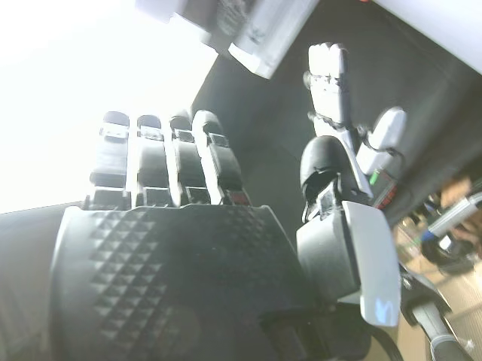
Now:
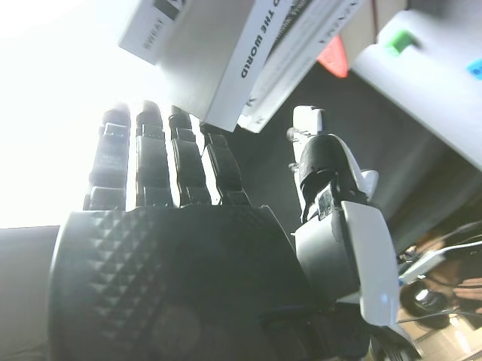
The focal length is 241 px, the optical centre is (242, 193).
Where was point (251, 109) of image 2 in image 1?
[260, 48]
